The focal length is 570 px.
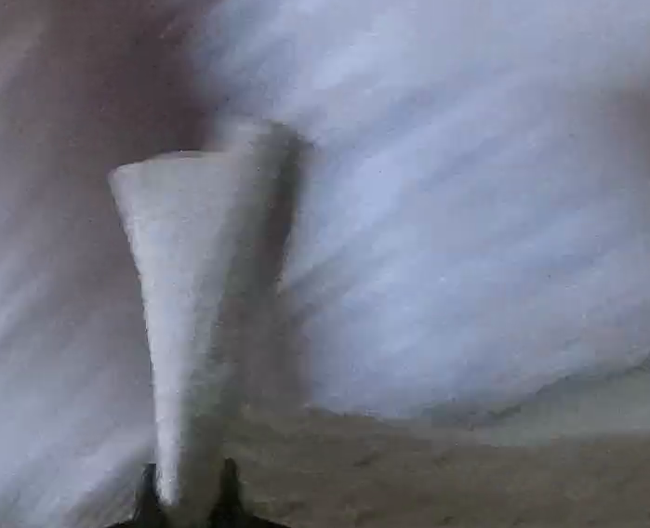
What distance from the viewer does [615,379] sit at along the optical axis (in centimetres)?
23.8

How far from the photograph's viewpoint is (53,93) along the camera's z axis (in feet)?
0.836

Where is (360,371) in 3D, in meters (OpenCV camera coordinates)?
(0.019, 0.056, 0.301)

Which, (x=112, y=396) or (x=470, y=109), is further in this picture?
(x=112, y=396)

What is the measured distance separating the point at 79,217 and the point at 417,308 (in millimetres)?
182

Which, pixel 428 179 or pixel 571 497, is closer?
pixel 571 497

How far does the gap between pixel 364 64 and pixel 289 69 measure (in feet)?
0.133

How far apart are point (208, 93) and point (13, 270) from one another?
14.2 cm

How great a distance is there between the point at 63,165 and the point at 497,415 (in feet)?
0.807

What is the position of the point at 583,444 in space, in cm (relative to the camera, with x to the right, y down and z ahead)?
(11.3, 7.0, 21.8)

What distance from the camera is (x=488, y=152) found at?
9.94 inches

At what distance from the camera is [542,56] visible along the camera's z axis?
217 millimetres

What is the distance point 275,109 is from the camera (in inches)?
11.01

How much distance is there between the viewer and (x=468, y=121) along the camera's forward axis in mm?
247

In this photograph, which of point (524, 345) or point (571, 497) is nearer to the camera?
point (571, 497)

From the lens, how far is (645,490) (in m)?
0.189

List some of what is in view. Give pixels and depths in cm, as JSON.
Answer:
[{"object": "blurred pale garment", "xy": [472, 58], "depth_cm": 22.7}, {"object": "beige textured cloth", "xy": [565, 523], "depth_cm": 19.2}]

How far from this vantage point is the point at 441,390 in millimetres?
280
